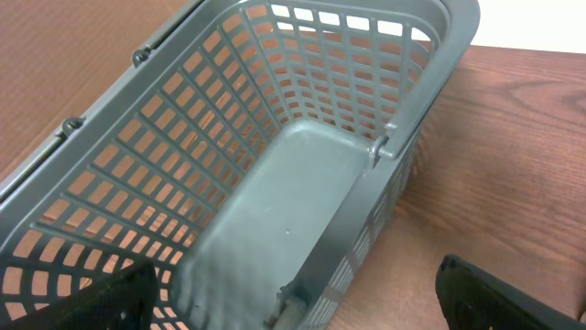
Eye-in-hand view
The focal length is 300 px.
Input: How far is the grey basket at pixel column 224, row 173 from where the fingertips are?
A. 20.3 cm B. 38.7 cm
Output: B. 38.7 cm
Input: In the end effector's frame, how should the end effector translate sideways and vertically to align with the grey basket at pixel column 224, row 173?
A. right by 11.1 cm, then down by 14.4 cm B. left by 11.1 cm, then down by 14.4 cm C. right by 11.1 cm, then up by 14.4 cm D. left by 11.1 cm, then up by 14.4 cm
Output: B. left by 11.1 cm, then down by 14.4 cm
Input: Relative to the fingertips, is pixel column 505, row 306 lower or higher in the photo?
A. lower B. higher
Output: A. lower
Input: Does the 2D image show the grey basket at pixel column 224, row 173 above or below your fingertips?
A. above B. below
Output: A. above
